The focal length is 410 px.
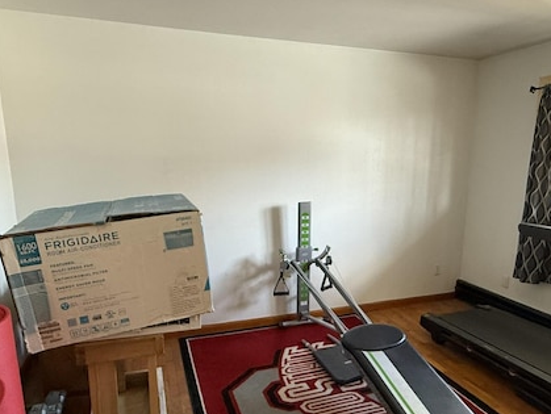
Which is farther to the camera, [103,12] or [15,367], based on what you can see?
[103,12]

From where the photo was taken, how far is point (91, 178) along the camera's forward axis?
3.00 metres

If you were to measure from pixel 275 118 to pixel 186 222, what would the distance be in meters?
1.82

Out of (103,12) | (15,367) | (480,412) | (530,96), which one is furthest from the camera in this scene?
(530,96)

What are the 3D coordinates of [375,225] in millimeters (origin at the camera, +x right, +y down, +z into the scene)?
(917, 175, 3696)

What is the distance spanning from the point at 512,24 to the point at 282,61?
1608 mm

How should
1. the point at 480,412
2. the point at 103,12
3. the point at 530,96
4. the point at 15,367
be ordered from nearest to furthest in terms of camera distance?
the point at 15,367 → the point at 480,412 → the point at 103,12 → the point at 530,96

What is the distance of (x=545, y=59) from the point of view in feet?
10.3

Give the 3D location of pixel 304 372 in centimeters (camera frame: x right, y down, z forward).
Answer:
(19, 109, 262)

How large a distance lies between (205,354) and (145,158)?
147 centimetres

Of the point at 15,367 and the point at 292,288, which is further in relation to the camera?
the point at 292,288

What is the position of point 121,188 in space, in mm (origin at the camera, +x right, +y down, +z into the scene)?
(-1080, -117, 3067)

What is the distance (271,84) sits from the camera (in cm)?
329

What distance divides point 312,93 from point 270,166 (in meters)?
0.67

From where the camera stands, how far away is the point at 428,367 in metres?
2.04

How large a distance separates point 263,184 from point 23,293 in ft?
6.64

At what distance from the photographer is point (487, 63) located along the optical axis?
3.71 meters

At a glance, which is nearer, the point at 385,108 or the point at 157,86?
the point at 157,86

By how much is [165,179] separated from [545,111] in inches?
114

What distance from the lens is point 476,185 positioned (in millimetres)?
3833

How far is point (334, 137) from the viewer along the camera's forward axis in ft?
11.4

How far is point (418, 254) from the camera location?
387 cm

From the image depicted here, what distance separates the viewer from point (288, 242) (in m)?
3.49
